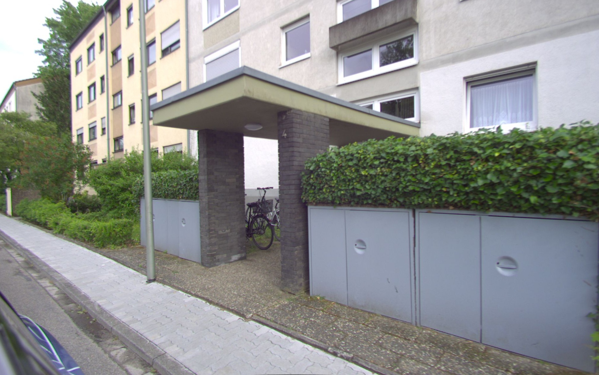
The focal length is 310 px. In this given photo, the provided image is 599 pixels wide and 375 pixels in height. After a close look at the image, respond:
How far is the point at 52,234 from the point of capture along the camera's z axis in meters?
9.41

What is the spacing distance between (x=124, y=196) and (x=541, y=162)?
10.4 m

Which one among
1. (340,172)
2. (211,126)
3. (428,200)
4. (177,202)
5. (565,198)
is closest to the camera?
(565,198)

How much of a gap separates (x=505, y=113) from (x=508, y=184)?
474 cm

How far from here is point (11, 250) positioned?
807cm

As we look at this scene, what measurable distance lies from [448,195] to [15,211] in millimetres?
18570

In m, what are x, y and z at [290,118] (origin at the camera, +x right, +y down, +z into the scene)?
(-0.06, -0.81, 3.84)

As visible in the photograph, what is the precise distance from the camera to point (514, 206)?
7.89 ft

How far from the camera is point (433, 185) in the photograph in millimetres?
2751

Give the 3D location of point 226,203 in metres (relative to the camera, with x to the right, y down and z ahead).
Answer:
(-1.18, 0.29, 5.33)

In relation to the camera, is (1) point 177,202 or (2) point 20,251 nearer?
(1) point 177,202

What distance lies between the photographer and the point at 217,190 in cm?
521

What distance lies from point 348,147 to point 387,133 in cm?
287

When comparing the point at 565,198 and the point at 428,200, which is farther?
the point at 428,200

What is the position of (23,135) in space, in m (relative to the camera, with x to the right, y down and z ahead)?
(-15.26, -2.80, 17.48)

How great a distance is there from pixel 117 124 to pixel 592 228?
73.5ft

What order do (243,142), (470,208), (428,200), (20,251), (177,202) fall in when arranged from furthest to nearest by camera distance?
(20,251)
(177,202)
(243,142)
(428,200)
(470,208)

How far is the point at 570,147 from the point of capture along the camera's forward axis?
217cm

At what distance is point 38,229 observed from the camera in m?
11.1

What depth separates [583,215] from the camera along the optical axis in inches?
85.0

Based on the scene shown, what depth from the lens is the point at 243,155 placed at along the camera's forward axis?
561cm

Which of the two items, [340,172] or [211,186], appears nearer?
[340,172]

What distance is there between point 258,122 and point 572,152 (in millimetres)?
3509
